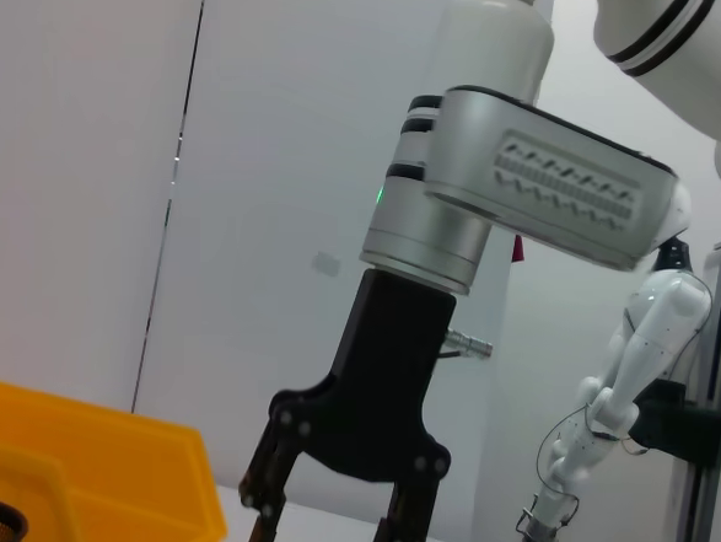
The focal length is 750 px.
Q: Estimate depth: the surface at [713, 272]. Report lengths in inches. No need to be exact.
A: Estimated at 81 inches.
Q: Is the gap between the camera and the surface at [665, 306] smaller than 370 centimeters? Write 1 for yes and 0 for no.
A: 1
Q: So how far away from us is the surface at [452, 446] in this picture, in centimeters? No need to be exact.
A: The depth is 82 centimeters.
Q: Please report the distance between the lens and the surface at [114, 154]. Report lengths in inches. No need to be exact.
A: About 30 inches.
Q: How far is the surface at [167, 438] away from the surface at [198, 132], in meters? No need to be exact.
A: My estimate is 0.46 meters.
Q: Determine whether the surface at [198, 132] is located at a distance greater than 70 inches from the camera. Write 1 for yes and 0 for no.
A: 0
